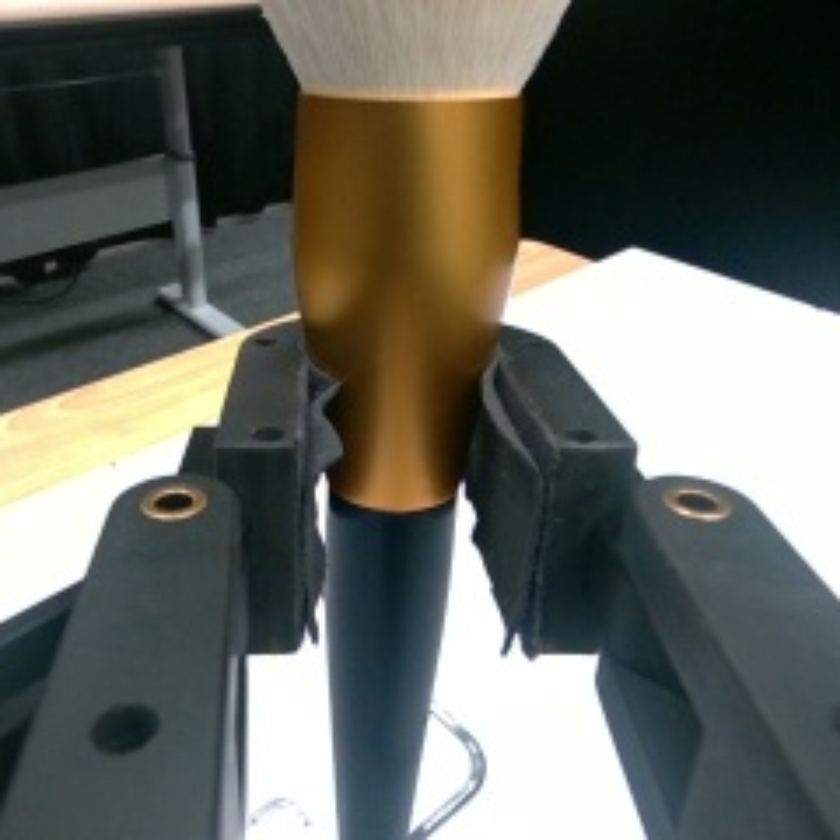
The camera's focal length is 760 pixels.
camera range to the makeup brush at pixel (411, 68): 80 mm
straight-line distance the makeup brush at pixel (411, 68) to the gold ferrule at pixel (407, 166): 10 mm
grip width for the gold ferrule at pixel (407, 166): 26 mm
the gold ferrule at pixel (407, 166) max extent: 50 mm
